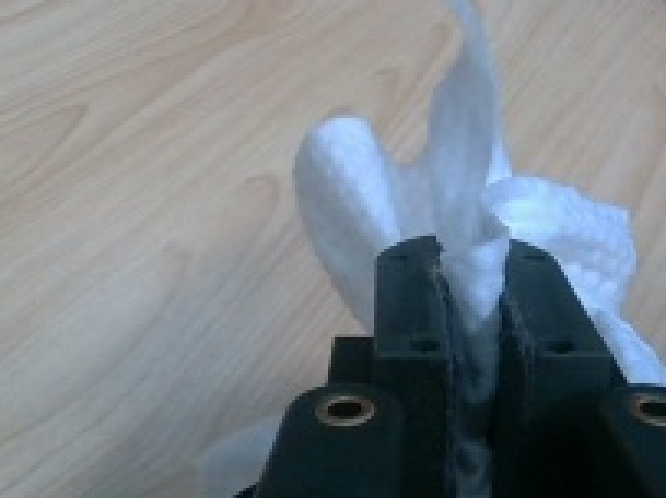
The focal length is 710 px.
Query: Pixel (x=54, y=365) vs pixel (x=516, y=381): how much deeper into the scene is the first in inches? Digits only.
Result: 4.3
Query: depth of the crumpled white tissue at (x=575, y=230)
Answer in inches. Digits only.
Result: 4.5
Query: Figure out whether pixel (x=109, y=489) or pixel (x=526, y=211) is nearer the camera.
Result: pixel (x=526, y=211)
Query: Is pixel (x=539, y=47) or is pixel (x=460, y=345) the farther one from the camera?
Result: pixel (x=539, y=47)
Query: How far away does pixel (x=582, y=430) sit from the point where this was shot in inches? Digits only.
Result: 2.9
